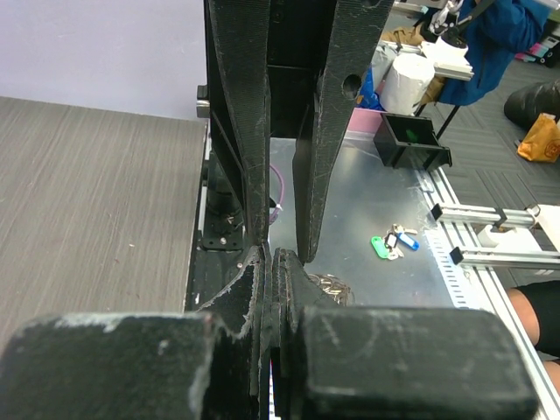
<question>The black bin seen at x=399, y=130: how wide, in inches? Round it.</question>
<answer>7 in</answer>
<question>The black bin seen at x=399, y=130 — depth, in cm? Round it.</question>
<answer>Estimated at 87 cm.</answer>
